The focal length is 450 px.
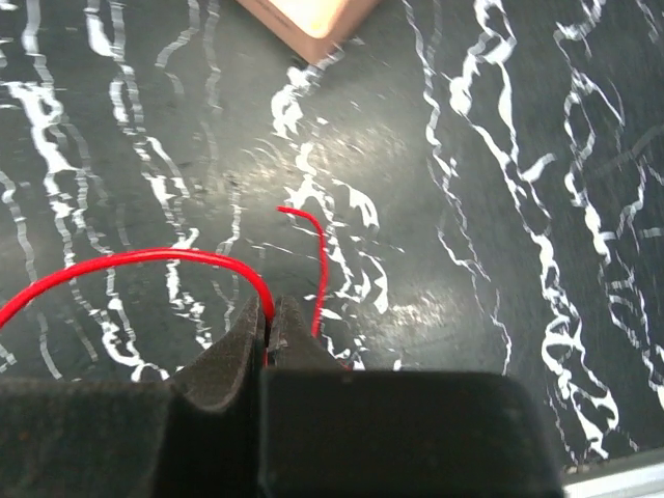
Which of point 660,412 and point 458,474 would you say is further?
point 660,412

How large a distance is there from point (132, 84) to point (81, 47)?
0.130 feet

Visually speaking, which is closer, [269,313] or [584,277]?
[269,313]

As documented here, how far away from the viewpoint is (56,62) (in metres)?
0.268

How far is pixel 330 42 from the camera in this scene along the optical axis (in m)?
0.257

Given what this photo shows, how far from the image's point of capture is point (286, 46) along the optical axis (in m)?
0.275

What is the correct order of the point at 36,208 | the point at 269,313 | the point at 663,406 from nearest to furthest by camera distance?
1. the point at 269,313
2. the point at 36,208
3. the point at 663,406

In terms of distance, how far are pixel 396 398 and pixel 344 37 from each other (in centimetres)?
27.9

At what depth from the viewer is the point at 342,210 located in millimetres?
281

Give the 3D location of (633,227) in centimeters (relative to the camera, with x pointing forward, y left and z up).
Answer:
(29.1, -18.5, 1.3)

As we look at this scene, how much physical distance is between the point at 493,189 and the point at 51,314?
0.956ft

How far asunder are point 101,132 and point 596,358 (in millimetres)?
342

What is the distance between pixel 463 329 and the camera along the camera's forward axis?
28.9cm

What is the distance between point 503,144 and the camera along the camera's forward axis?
0.932ft

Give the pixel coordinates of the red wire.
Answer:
(114,263)

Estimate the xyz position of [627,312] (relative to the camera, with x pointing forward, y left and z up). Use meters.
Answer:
(0.293, -0.183, -0.040)

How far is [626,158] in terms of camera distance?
288mm

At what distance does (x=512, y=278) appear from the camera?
0.289 m
